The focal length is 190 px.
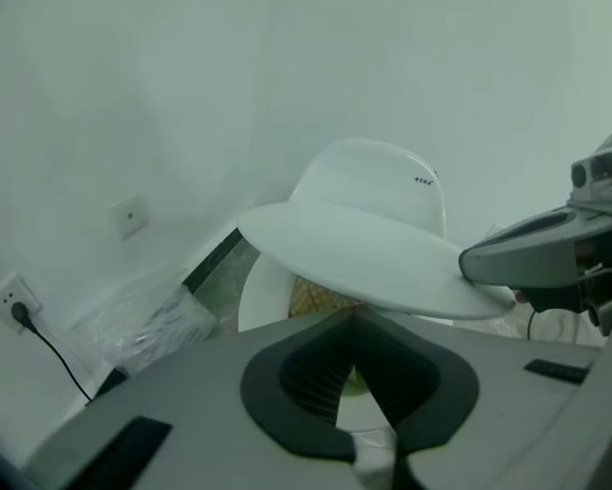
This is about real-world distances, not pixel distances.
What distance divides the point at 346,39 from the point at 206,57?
450 millimetres

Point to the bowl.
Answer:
[367, 258]

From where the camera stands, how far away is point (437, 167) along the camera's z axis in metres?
0.590

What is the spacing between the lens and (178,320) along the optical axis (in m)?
0.535

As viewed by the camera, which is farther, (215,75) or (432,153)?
(432,153)

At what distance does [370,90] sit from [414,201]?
17.32 inches

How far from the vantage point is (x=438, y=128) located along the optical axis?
19.90 inches

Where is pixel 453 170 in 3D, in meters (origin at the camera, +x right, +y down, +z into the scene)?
(0.554, -0.276, 0.571)

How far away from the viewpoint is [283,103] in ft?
2.100

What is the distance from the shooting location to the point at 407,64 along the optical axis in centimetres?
41.4

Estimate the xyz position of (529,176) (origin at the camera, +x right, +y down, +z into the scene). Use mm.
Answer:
(902, -250, 443)

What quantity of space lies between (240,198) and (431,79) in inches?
35.54

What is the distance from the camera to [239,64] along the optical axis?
0.504 m

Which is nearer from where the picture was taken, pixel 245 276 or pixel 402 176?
pixel 402 176

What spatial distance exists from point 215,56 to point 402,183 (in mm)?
655

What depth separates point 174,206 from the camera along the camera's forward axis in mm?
556

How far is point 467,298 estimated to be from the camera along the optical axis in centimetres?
9.6
